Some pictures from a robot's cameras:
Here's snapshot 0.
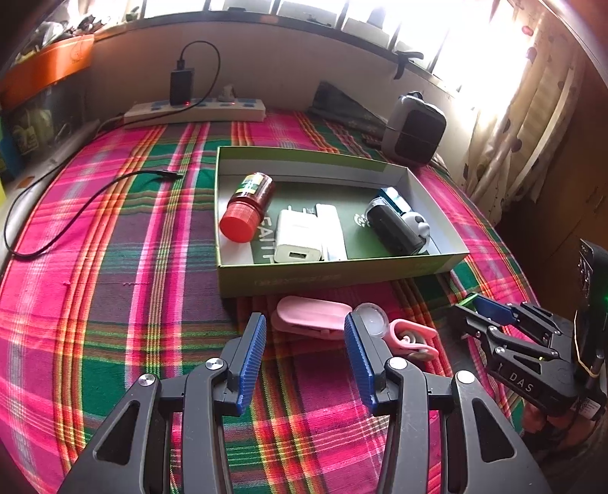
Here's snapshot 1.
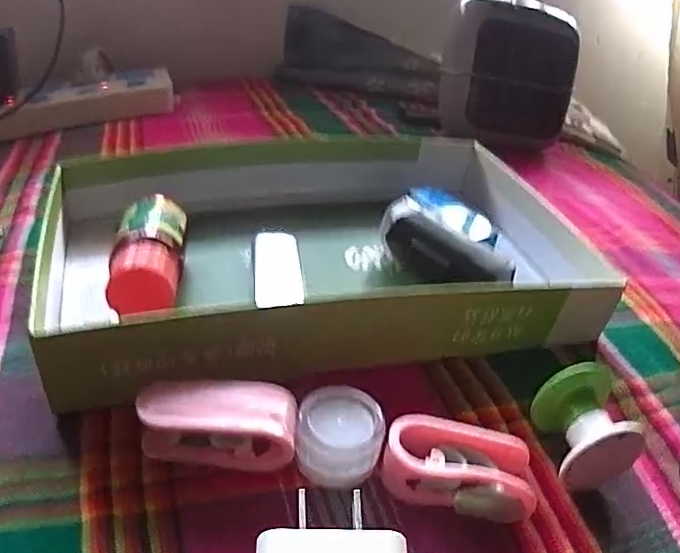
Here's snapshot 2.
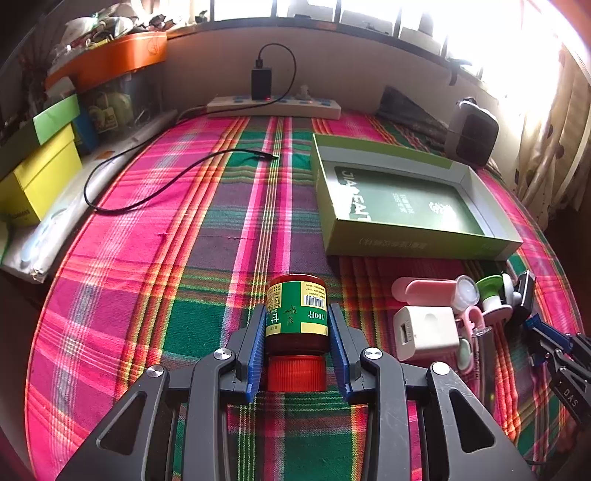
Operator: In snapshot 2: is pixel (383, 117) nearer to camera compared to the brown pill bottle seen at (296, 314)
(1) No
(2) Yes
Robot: 1
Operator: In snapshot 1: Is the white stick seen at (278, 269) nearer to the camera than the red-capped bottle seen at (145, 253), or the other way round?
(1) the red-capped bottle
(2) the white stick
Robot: 1
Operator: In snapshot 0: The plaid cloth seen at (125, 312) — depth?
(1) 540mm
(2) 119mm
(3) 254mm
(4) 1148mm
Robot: 2
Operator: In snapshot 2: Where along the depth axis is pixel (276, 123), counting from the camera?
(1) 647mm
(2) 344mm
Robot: 2
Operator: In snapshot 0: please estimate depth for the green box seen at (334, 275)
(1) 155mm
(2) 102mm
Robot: 1
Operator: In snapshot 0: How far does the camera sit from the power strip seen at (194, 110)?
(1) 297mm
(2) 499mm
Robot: 1
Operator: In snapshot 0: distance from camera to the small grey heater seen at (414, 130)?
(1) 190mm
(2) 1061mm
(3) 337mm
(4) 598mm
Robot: 3
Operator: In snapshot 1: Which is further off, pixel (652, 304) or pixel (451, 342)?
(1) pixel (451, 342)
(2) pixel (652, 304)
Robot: 2
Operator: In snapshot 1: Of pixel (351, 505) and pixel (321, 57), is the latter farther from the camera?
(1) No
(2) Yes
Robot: 2
